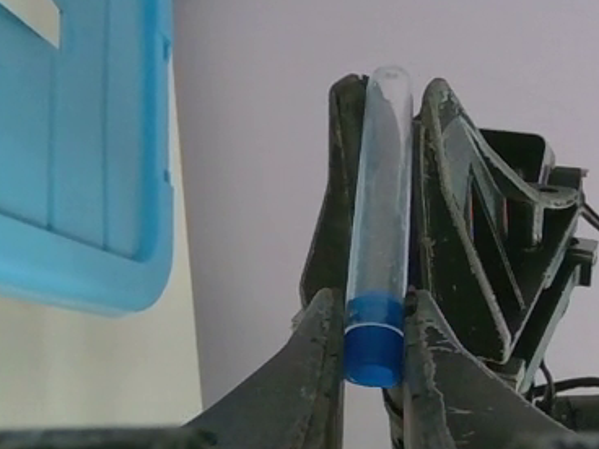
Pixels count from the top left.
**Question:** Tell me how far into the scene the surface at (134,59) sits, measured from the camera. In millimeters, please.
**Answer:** Depth: 388 mm.

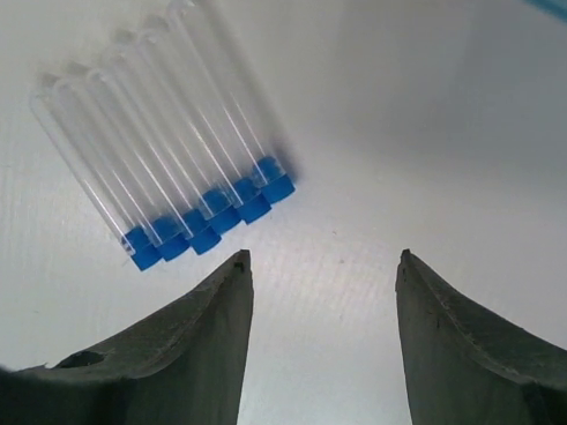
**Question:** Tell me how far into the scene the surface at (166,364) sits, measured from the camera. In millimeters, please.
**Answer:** Depth: 73 mm.

